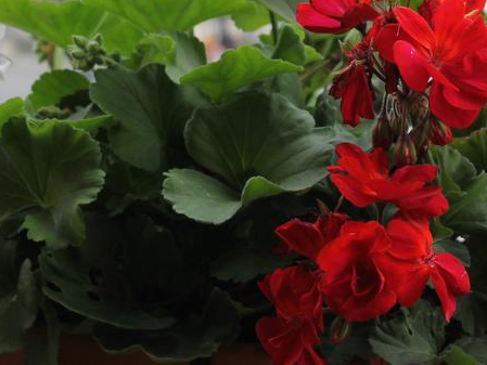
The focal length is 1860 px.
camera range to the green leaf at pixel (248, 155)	0.793 meters
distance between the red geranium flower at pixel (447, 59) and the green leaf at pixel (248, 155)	0.094 meters
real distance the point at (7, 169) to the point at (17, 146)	0.011 meters
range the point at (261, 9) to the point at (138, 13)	0.054 meters
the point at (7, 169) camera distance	0.793 meters
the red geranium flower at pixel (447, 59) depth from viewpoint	0.782 meters
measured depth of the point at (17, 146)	0.792 meters
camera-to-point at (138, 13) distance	0.808 meters
